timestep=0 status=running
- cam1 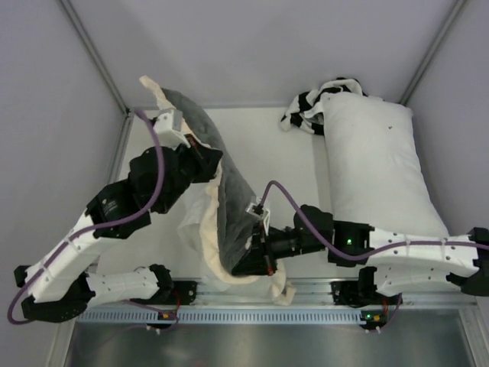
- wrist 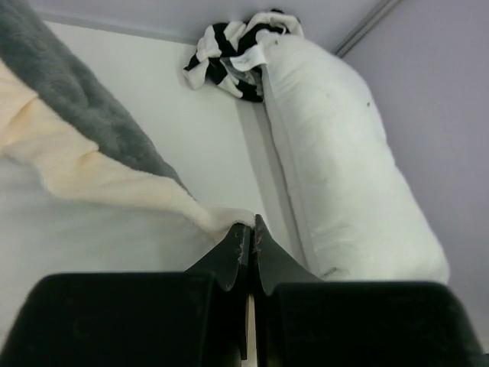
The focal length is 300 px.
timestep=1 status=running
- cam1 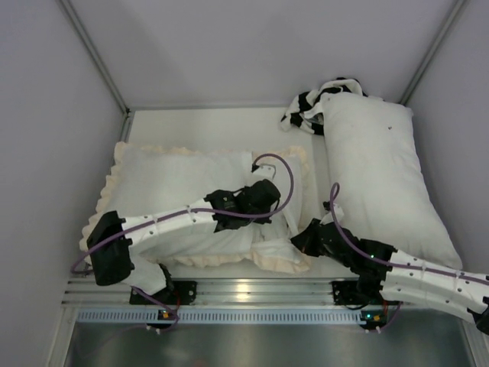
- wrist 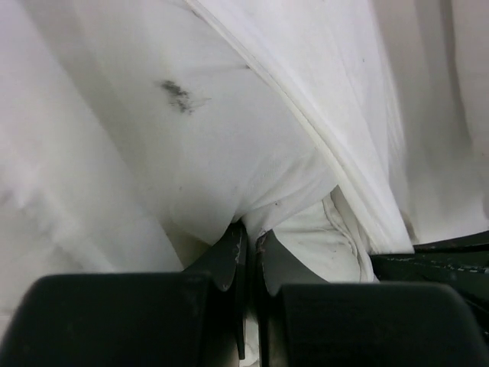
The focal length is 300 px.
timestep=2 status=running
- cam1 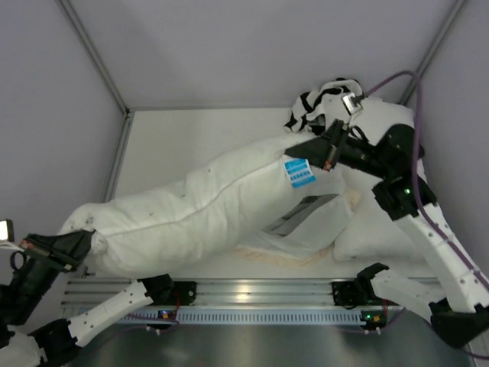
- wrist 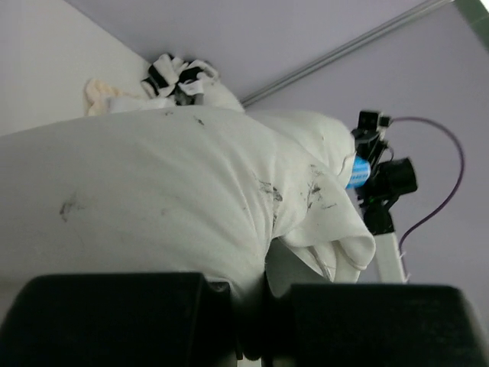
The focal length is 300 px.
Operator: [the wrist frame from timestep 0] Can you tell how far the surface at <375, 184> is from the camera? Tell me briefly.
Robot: Somewhere near 56.2 cm.
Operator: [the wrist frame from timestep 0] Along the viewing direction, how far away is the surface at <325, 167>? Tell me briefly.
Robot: 55.3 cm.
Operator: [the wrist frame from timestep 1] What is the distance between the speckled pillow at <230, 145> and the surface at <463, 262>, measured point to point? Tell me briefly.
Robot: Roughly 14.6 cm.
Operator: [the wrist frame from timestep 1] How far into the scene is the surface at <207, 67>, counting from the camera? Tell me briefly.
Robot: 13.9 cm or so.
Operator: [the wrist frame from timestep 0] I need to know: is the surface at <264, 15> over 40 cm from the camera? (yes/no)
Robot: Yes.
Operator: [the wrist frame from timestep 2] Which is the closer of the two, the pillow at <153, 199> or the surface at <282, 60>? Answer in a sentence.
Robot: The pillow at <153, 199> is closer to the camera.
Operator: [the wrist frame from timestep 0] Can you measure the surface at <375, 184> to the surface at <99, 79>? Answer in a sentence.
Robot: They're about 56.6 cm apart.
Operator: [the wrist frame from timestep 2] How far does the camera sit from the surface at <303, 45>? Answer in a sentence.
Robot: Its depth is about 106.8 cm.
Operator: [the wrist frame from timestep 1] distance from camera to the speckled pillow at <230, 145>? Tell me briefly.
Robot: About 13.9 cm.
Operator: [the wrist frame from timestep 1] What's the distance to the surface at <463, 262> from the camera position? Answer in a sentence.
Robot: That's 16.6 cm.
